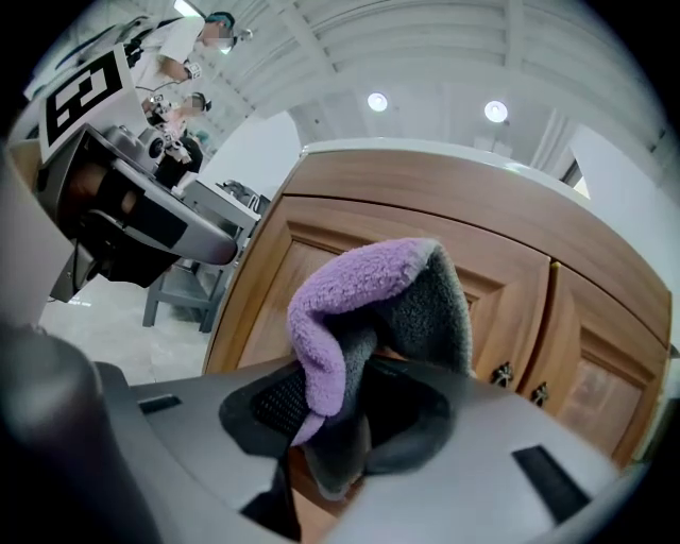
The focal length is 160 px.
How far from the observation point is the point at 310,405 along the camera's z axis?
0.234 ft

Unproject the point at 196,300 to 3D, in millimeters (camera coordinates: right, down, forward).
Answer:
(-773, 136, 682)

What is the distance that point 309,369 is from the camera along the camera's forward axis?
0.070m

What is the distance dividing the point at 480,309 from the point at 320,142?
261mm

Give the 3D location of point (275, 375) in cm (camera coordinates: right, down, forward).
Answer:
(-2.8, 4.5, 6.1)

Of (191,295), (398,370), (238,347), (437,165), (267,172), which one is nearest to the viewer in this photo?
(398,370)

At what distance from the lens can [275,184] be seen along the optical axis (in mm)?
3174

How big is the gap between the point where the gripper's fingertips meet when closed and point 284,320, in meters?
0.059

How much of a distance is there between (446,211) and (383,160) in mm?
83

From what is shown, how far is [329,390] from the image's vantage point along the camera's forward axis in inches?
2.71

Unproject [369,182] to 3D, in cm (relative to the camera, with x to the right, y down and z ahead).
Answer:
(2.7, -8.6, 13.4)

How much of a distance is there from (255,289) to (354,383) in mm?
137

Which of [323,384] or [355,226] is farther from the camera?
[355,226]

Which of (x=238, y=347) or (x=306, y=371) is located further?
(x=238, y=347)

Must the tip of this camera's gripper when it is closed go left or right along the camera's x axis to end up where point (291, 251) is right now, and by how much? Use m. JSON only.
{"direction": "left", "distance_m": 0.043}

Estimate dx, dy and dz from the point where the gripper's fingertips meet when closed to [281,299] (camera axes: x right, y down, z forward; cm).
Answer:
(-5.1, -2.9, 4.4)

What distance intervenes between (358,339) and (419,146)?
183 millimetres

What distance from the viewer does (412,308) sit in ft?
0.257

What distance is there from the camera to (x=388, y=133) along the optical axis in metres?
3.369

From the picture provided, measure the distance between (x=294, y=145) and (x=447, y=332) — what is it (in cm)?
456.8

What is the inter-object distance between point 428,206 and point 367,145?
0.111 m

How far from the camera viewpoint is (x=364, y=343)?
3.55 inches

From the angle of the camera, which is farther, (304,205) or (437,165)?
(304,205)

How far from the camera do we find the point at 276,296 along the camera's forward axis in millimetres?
153

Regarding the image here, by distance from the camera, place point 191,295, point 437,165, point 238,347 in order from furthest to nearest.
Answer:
point 191,295, point 238,347, point 437,165

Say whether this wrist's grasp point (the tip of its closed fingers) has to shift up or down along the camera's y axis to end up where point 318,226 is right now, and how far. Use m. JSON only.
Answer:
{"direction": "up", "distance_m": 0.098}

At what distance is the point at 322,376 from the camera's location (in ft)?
0.226
